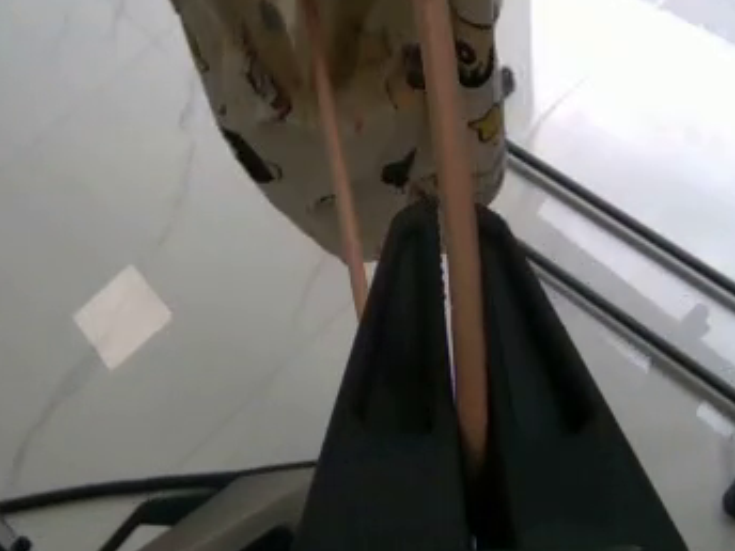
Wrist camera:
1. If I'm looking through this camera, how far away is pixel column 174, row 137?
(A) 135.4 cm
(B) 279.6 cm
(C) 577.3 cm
(A)
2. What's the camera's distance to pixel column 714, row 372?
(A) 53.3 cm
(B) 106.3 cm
(B)
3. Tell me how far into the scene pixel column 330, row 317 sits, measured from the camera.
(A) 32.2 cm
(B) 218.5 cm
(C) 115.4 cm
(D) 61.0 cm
(C)
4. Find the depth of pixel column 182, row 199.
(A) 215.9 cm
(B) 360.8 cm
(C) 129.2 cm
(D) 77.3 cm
(C)
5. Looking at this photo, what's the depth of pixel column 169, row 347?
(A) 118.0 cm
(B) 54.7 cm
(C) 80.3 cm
(A)
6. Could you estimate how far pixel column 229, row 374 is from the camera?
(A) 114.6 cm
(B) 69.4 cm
(A)
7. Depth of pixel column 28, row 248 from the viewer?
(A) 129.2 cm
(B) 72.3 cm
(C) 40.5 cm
(A)
